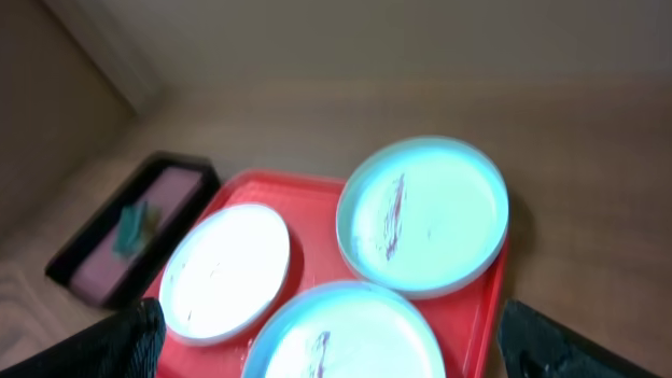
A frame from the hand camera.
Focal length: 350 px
* **measured depth of the white plate at x=224, y=270:** 452 millimetres
* **camera-to-spot at pixel x=514, y=69 distance:** 493 millimetres
* **depth reading for the spot at pixel x=374, y=198:** 426 millimetres
* **3D dist the spot at pixel x=329, y=232 to the white plate at x=224, y=270:** 146 millimetres
* **viewer distance to the spot at pixel x=142, y=351:** 84 millimetres
* **3D distance between the spot at pixel x=514, y=69 and the spot at pixel x=209, y=349:** 537 millimetres
* **camera-to-spot at pixel x=329, y=232 distance:** 439 millimetres
